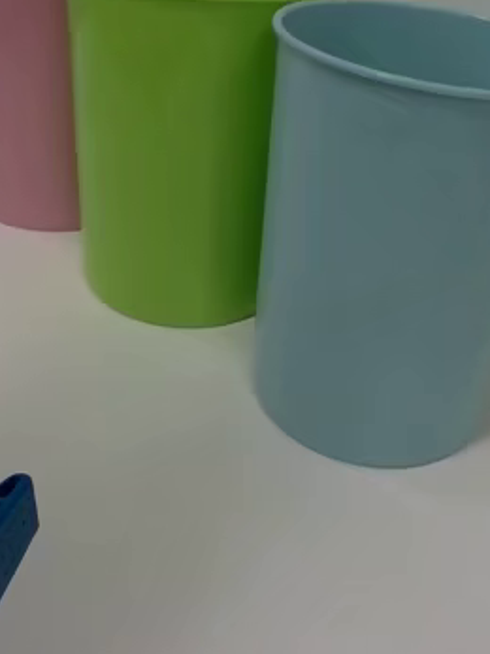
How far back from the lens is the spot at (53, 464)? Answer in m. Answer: About 0.412 m.
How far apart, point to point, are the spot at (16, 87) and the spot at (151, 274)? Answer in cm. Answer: About 17.9 cm.
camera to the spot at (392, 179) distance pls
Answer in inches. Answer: About 12.7 in.
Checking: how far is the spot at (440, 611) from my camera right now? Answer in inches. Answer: About 13.9 in.
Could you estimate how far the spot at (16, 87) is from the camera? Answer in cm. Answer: About 54.1 cm.
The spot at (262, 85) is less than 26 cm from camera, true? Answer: No.
